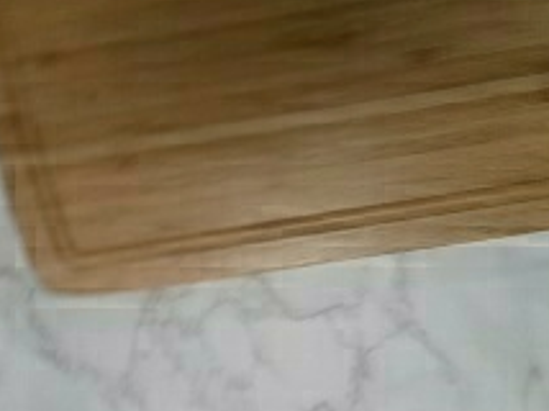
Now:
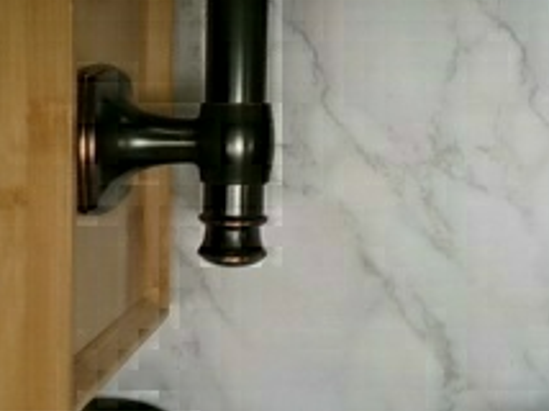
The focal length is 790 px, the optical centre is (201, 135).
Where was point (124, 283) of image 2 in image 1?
out of view
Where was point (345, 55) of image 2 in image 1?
out of view
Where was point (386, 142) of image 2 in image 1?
out of view
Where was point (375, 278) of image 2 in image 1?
out of view
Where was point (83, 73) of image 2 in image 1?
out of view
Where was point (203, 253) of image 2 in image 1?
out of view
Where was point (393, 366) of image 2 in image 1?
out of view
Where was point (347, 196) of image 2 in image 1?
out of view
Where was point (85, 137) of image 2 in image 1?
out of view
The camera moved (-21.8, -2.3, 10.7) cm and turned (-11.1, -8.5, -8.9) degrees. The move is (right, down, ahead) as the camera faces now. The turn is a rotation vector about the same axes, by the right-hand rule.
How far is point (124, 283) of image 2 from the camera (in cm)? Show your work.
In image 1: out of view, so can't triangulate
Estimated depth ≈ 31.7 cm
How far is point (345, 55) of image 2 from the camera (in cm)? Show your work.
In image 1: out of view, so can't triangulate
Estimated depth ≈ 34.7 cm
